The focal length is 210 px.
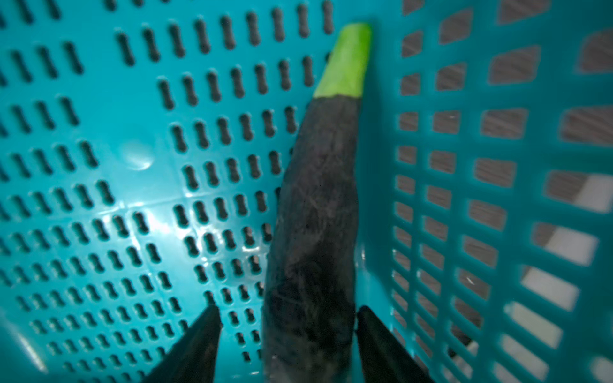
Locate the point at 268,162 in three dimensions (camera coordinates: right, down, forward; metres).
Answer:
(-0.011, -0.012, 0.094)

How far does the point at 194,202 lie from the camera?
97 millimetres

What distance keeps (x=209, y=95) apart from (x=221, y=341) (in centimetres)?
8.4

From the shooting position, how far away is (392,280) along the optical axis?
105 millimetres

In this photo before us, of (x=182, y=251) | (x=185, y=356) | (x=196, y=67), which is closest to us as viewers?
(x=185, y=356)

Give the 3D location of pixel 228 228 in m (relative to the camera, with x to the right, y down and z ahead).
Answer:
(-0.032, 0.016, 0.102)

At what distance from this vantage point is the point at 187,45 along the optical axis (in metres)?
0.078

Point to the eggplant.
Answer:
(314, 231)

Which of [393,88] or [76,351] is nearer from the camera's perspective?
[393,88]

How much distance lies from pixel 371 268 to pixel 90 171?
0.139 m

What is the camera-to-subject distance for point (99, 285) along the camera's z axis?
106mm

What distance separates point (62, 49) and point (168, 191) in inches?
2.21

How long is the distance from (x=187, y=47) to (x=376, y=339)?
12.1 centimetres

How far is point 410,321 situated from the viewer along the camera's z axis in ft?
0.322

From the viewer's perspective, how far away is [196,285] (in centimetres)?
11.1

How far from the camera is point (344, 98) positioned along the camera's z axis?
7.3 centimetres

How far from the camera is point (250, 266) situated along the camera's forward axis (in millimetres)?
110

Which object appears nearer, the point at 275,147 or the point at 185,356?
the point at 185,356
